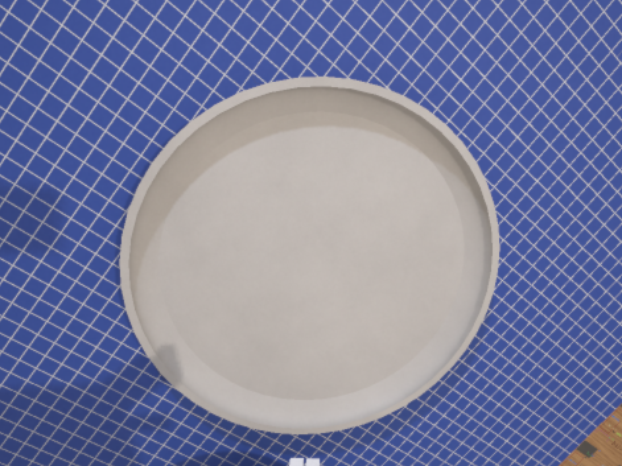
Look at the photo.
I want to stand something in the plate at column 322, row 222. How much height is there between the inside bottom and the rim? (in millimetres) 11 mm
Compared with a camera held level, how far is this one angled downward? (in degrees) 72 deg
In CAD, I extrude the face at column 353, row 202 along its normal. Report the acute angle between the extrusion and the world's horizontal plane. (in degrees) 90 deg
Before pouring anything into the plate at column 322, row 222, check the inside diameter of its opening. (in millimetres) 196 mm
